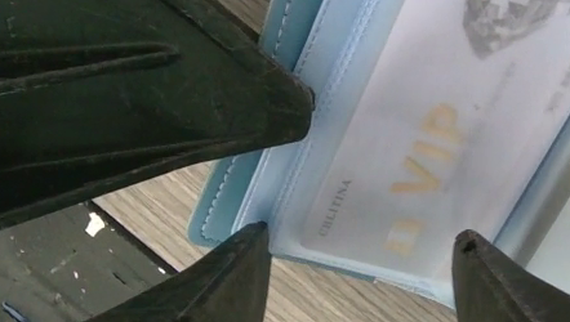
(1) Give the depth of the spot at 314,313 relative to the camera.
Solution: 189 mm
(2) The spot at 123,138 closer than the spot at 463,162?
Solution: yes
(3) Where along the depth axis is the spot at 468,295, counting from the camera?
Solution: 118 mm
(4) Measured from the camera, is the spot at 54,245 farther than the spot at 214,223?
Solution: yes
(5) How far off is the spot at 452,110 from whoever took this picture?
Solution: 133 mm
